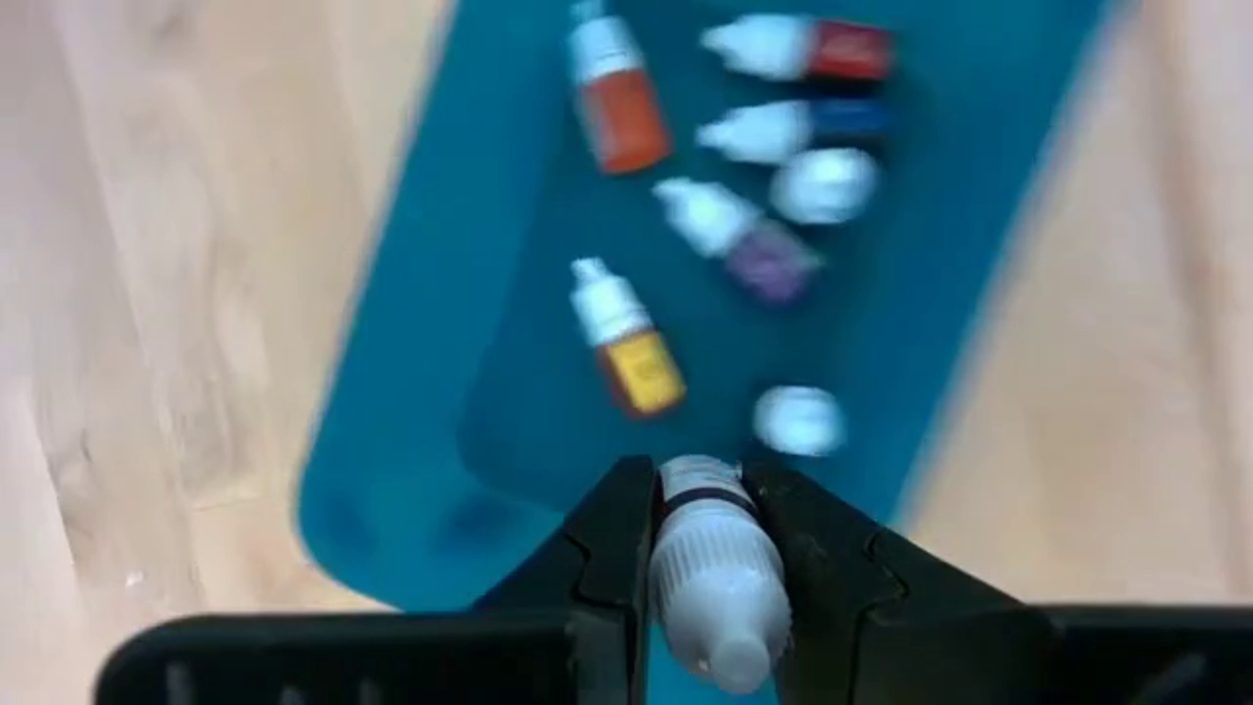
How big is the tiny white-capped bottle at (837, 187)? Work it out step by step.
Physical size ≈ 3.0 cm
Edge pixels: (772, 187), (876, 187)
Apparent size = 876 − 772 = 104 px
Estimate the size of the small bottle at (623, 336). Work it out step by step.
Physical size ≈ 5.1 cm
Edge pixels: (586, 260), (659, 411)
Apparent size = √((659 − 586)² + (411 − 260)²) = 168 px
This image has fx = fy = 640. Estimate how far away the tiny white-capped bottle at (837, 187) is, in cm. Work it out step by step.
Distance = focal length × physical size / apparent size = 640 × 3.0 / 104 = 18.5 cm
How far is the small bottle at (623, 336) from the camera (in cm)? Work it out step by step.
Distance = focal length × physical size / apparent size = 640 × 5.1 / 168 = 19.4 cm
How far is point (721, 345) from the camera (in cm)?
19.2
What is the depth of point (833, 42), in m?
0.17
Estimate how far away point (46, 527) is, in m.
0.23
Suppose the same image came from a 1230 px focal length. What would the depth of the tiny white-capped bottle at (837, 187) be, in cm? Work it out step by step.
Distance = focal length × physical size / apparent size = 1230 × 3.0 / 104 = 35.5 cm
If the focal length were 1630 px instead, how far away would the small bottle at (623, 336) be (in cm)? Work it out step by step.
Distance = focal length × physical size / apparent size = 1630 × 5.1 / 168 = 49.5 cm
